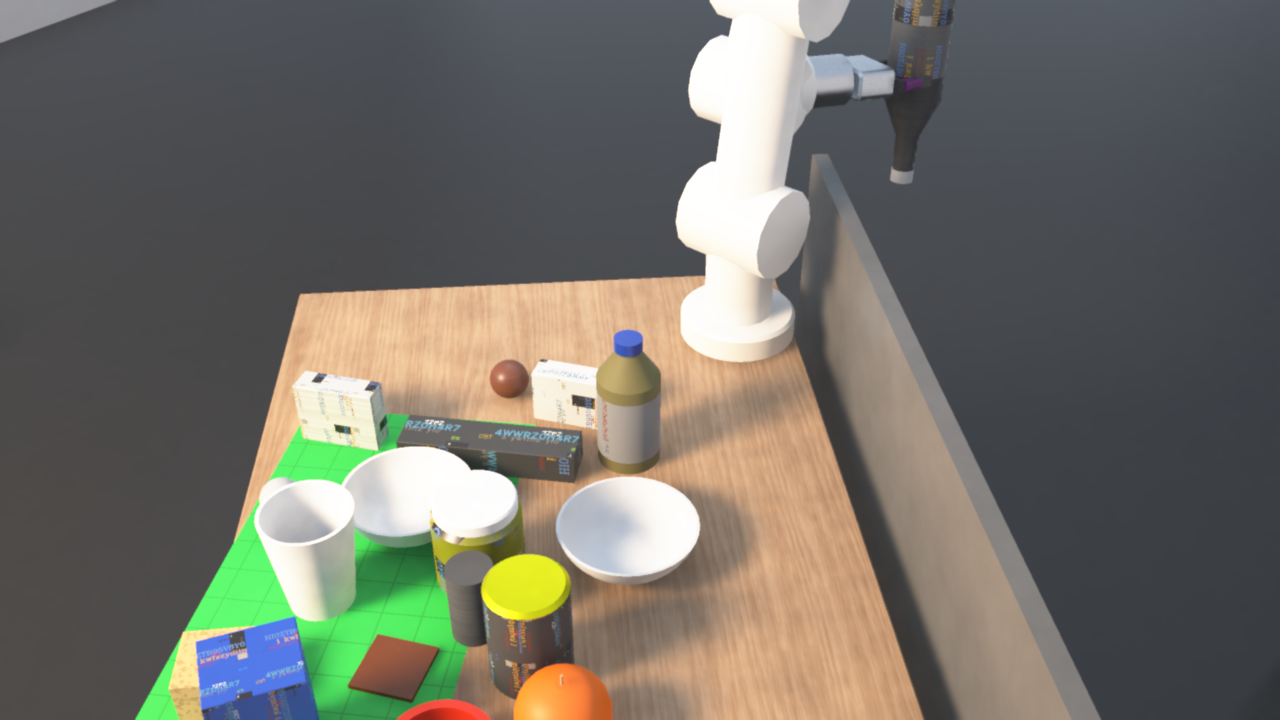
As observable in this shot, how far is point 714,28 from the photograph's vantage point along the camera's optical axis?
14.664 feet

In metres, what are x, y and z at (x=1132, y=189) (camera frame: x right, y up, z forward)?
(1.400, 0.485, 3.426)

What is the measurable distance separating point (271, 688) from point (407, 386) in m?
0.55

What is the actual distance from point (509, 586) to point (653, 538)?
23.1cm

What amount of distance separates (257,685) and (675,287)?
2.715ft

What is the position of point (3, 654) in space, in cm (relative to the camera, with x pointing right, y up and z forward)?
(-108.1, -50.0, 204.6)

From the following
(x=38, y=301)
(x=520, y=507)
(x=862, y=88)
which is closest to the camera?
(x=520, y=507)

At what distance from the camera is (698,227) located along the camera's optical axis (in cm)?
138.3

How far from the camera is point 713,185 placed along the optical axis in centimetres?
137.6

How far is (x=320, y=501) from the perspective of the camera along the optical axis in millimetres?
1114

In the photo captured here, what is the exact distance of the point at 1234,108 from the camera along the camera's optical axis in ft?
12.73

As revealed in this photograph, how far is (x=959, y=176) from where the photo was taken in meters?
3.49

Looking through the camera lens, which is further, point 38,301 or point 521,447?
point 38,301

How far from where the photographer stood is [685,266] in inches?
121.32

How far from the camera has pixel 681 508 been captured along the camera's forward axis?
3.894 ft

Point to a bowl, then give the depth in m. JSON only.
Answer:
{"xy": [399, 493], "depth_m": 1.242}

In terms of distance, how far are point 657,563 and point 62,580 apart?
4.888 ft

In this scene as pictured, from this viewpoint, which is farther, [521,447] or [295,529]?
[521,447]

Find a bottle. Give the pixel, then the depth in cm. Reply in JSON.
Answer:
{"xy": [910, 61], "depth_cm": 155.4}
